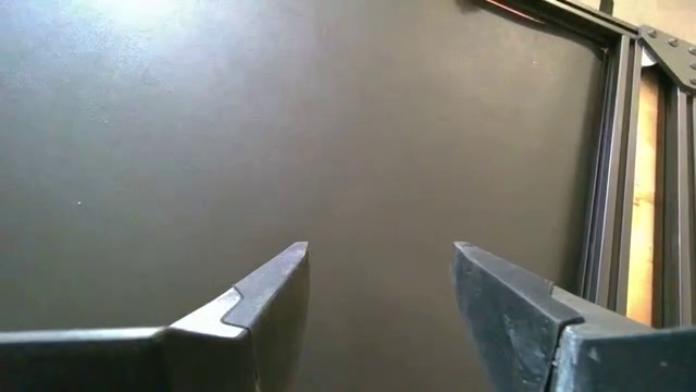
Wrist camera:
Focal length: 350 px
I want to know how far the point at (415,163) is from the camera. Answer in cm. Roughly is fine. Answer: Its depth is about 26 centimeters.
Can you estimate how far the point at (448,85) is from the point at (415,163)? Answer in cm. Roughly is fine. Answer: About 8 centimeters, straight-line.
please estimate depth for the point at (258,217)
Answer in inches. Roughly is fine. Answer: That's 9 inches.
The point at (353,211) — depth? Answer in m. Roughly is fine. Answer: I'd say 0.23 meters.
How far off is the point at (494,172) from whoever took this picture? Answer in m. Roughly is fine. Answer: 0.26 meters or so.
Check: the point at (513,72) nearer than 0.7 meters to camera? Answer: yes
